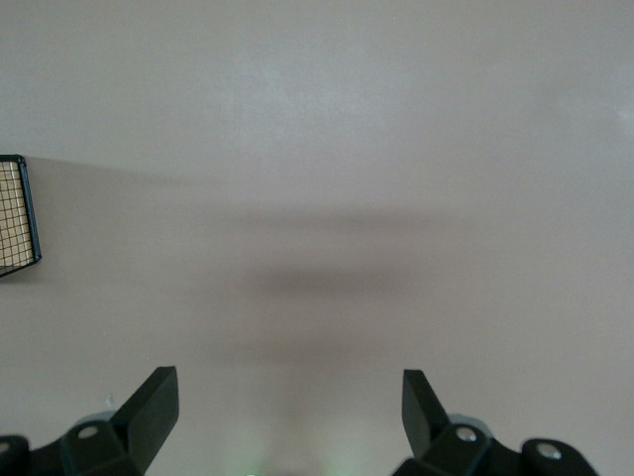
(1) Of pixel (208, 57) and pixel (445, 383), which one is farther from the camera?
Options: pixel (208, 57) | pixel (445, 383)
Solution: pixel (445, 383)
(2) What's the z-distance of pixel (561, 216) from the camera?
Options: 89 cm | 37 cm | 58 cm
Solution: 58 cm
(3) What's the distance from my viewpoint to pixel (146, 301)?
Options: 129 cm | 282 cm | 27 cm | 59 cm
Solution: 59 cm
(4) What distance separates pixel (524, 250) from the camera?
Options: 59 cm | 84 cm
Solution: 59 cm
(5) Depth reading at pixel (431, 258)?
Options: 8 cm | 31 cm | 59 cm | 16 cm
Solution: 59 cm
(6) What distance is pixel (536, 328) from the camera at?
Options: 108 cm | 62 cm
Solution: 62 cm
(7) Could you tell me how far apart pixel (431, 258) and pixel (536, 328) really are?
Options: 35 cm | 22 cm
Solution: 22 cm
